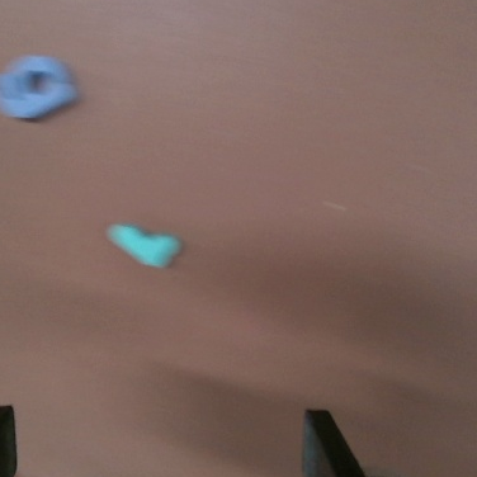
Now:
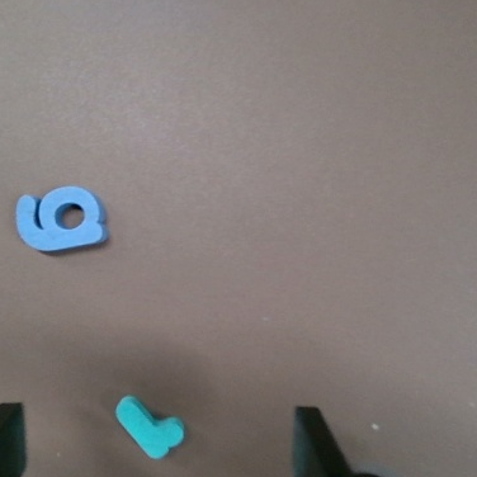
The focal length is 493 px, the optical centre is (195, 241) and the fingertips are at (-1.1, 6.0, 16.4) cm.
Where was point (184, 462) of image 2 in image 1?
[185, 268]
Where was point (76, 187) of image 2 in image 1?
[38, 58]
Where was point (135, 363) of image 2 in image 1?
[120, 194]
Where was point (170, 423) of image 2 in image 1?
[165, 237]
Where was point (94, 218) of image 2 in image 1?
[63, 81]
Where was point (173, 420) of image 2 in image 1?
[168, 235]
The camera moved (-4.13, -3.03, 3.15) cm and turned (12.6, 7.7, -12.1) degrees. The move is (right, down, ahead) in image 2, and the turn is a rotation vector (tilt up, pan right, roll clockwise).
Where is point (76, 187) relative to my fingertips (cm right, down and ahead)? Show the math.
Match in image 1: (38, 58)
Lens distortion: small
With the camera's turn undone = (38, 58) rotated by (-12.6, -7.7, 12.1) degrees = (5, 133)
Shift in x = 5 − 76 = -71 px
Pixels from centre = 5 − 195 = -190 px
Depth = (focal length × move right − pixels from centre × move ahead) ÷ shift = (493 × (-4.13) − (-190) × 3.15) ÷ (-71) = (-2036.09 − (-598.5)) ÷ (-71) = -1437.59 ÷ (-71) = 20.2 cm
Right of the camera = (x − centre x) × depth ÷ focal length = (76 − 195) × 20.2 ÷ 493 = -4.9 cm
Down from the camera = (y − centre y) × depth ÷ focal length = (187 − 241) × 20.2 ÷ 493 = -2.2 cm
From the fingertips = (right, down, depth) − fingertips = (-4.9, -2.2, 20.2) − (-1.1, 6.0, 16.4) = (-3.8, -8.2, 3.8) cm
Between the fingers? no
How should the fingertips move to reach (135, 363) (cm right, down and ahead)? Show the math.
Match in image 1: (120, 194)
Lens distortion: small
With the camera's turn undone = (120, 194) rotated by (-12.6, -7.7, 12.1) degrees = (51, 280)
Shift in x = 51 − 135 = -84 px
Pixels from centre = 51 − 195 = -144 px
Depth = (focal length × move right − pixels from centre × move ahead) ÷ shift = (493 × (-4.13) − (-144) × 3.15) ÷ (-84) = (-2036.09 − (-453.6)) ÷ (-84) = -1582.49 ÷ (-84) = 18.8 cm
Right of the camera = (x − centre x) × depth ÷ focal length = (135 − 195) × 18.8 ÷ 493 = -2.3 cm
Down from the camera = (y − centre y) × depth ÷ focal length = (363 − 241) × 18.8 ÷ 493 = 4.7 cm
From the fingertips = (right, down, depth) − fingertips = (-2.3, 4.7, 18.8) − (-1.1, 6.0, 16.4) = (-1.2, -1.3, 2.4) cm
Between the fingers? no
